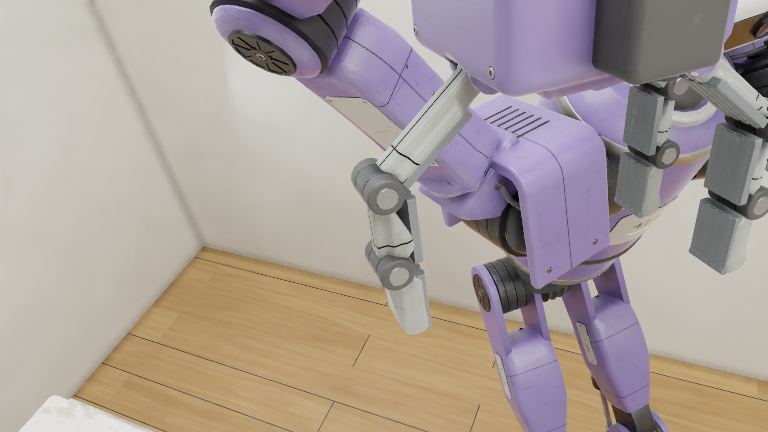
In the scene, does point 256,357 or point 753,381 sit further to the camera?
point 256,357

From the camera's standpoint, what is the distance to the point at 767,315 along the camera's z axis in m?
1.666

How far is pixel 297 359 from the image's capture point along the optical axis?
6.963ft

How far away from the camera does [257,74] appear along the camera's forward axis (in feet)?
6.063

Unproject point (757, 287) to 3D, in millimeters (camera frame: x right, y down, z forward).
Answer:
(990, 190, 1619)

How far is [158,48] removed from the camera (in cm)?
194.9

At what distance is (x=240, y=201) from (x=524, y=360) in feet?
4.794

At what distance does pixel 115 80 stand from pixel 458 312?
1431 millimetres

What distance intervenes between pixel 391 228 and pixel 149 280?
2.352m

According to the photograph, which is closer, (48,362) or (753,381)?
(753,381)

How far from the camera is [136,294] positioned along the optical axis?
7.656ft

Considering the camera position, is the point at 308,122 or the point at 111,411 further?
the point at 111,411

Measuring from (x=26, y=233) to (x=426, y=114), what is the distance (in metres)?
1.990

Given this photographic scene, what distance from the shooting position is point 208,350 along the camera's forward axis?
2207 mm

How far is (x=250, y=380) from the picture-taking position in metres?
2.083

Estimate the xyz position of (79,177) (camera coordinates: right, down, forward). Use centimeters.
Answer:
(-100.2, -12.7, 201.0)

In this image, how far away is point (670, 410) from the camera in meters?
1.799

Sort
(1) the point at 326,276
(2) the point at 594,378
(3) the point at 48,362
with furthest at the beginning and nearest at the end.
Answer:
(1) the point at 326,276 > (3) the point at 48,362 > (2) the point at 594,378

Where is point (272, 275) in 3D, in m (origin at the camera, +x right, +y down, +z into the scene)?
(-0.447, 0.239, 2.450)

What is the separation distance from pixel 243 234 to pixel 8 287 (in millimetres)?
846

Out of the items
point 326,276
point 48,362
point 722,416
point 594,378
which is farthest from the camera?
point 326,276

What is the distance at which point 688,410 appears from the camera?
1.791m

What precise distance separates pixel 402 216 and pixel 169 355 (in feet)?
7.163
